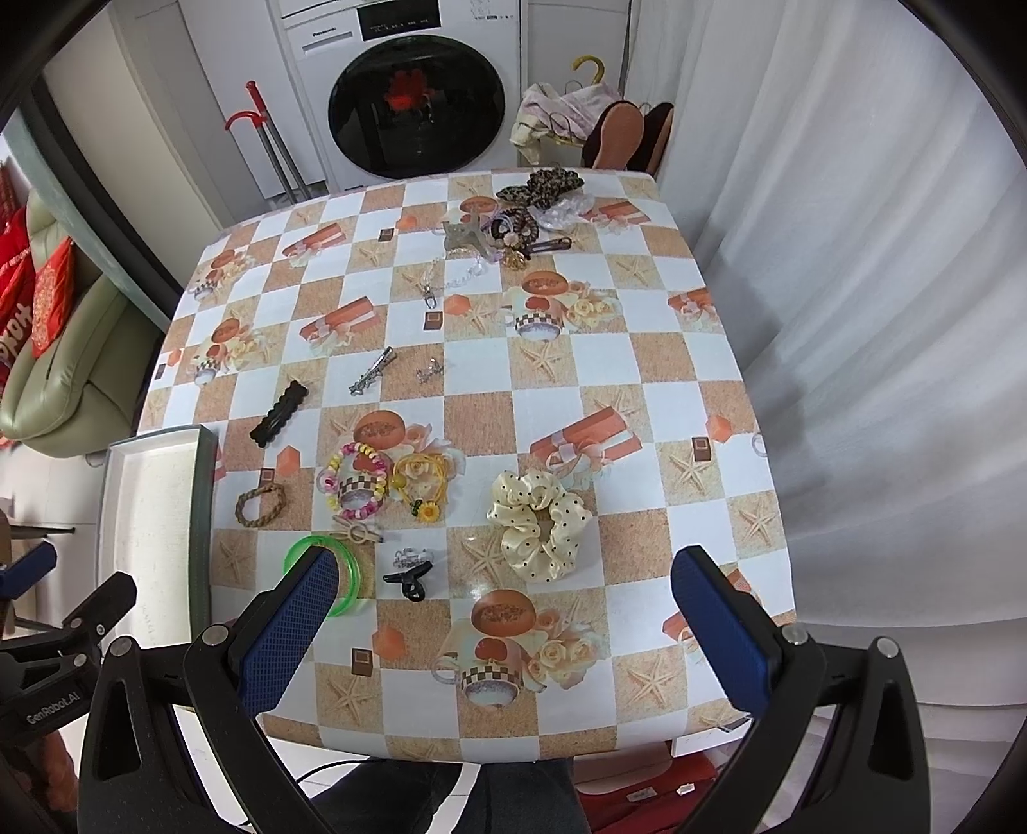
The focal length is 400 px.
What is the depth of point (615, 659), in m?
0.288
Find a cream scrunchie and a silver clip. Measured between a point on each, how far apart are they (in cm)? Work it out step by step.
Cream scrunchie: pixel (536, 560), depth ≈ 31.1 cm
Silver clip: pixel (386, 357), depth ≈ 39.6 cm
Difference across the image ≈ 23.7 cm
Depth difference = 39.6 − 31.1 = 8.5 cm
Total distance = √(difference across the image² + depth difference²) = √(23.7² + 8.5²) = 25.2 cm
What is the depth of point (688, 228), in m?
0.708
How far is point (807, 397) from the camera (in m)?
0.456
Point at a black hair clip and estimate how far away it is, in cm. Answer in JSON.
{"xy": [283, 409], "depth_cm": 37.8}
